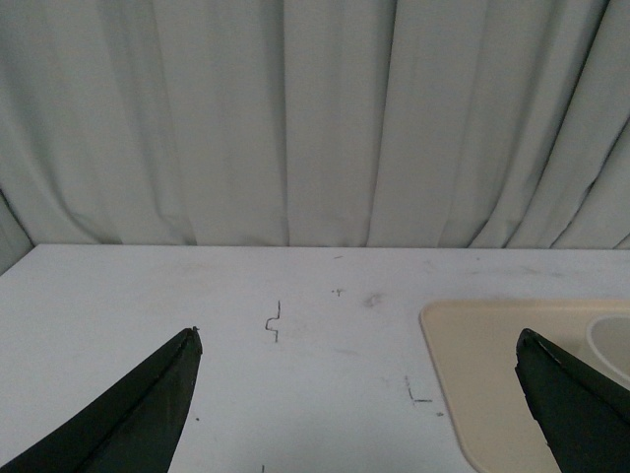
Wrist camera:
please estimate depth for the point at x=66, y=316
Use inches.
~18.8 inches

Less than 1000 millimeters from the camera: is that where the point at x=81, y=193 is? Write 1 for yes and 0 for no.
1

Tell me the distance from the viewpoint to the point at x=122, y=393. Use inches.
~2.9 inches

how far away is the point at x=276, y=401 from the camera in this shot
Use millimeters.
~378 millimeters

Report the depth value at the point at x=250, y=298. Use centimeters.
~51.3 centimeters

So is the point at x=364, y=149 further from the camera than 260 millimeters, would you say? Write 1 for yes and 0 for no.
1

